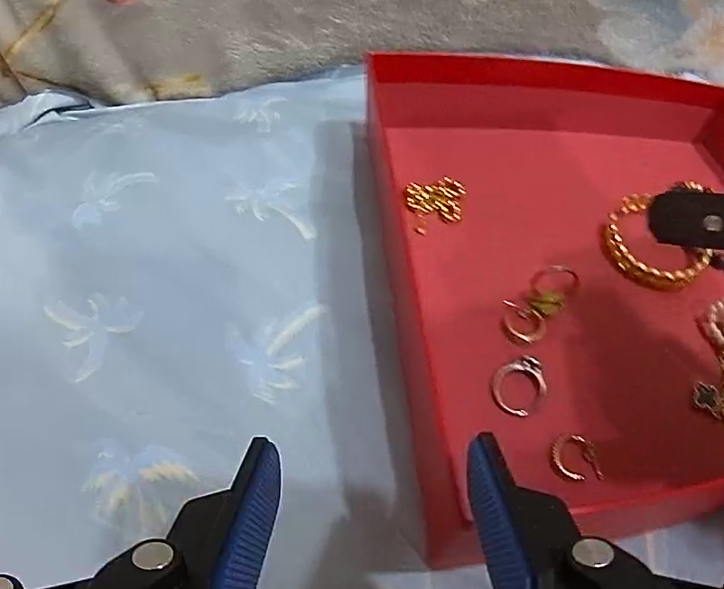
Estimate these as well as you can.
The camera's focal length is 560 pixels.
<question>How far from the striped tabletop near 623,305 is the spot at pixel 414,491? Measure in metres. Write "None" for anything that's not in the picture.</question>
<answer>None</answer>
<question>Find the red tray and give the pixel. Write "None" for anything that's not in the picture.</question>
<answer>551,70</answer>
